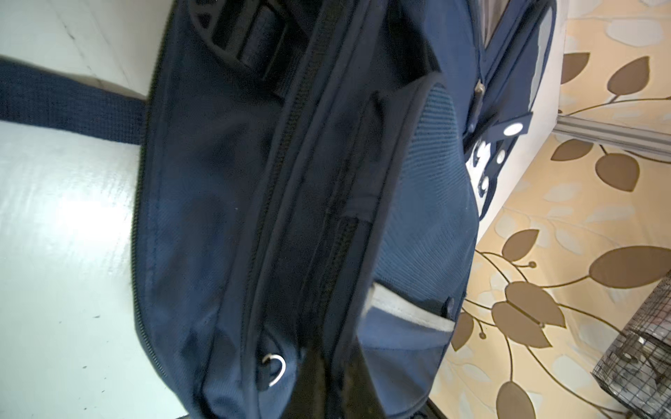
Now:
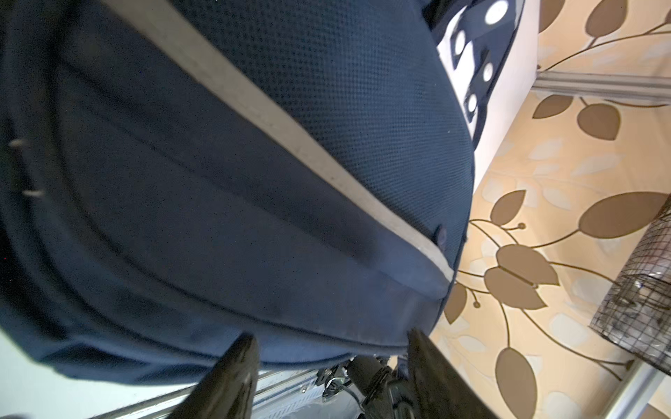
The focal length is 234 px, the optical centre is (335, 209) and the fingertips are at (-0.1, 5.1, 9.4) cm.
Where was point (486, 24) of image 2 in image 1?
[504, 135]
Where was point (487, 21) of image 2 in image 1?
[505, 133]
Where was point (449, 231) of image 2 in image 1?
[455, 296]
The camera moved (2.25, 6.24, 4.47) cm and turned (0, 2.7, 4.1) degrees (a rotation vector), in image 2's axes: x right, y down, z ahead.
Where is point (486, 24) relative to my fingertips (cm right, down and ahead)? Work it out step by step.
Match in image 1: (504, 135)
Lens distortion: small
With the camera's turn undone = (504, 135) rotated by (0, -2.7, -4.1) degrees = (482, 126)
Shift in y = 126 - 24 = 102 px
Pixels from centre = 126 - 209 = -83 px
Depth = (focal length · move down - pixels from centre · move ahead) / shift = (234 · 6.24 - (-83) · 4.47) / 102 = (1460.16 - (-371.01)) / 102 = 1831.17 / 102 = 18.0 cm
Right of the camera ≈ 11.7 cm
Down from the camera ≈ -13.4 cm
Offset = (right, down, depth) - fingertips = (11.7, -13.4, 18.0) - (-0.1, 5.1, 9.4) = (11.8, -18.5, 8.6) cm
Between the fingers? no
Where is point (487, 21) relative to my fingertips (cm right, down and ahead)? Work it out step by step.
Match in image 1: (505, 133)
Lens distortion: small
With the camera's turn undone = (505, 133) rotated by (0, -2.7, -4.1) degrees = (483, 124)
Shift in y = 124 - 21 = 103 px
Pixels from centre = 124 - 209 = -85 px
Depth = (focal length · move down - pixels from centre · move ahead) / shift = (234 · 6.24 - (-85) · 4.47) / 103 = (1460.16 - (-379.95)) / 103 = 1840.11 / 103 = 17.9 cm
Right of the camera ≈ 11.7 cm
Down from the camera ≈ -13.5 cm
Offset = (right, down, depth) - fingertips = (11.7, -13.5, 17.9) - (-0.1, 5.1, 9.4) = (11.8, -18.6, 8.5) cm
Between the fingers? no
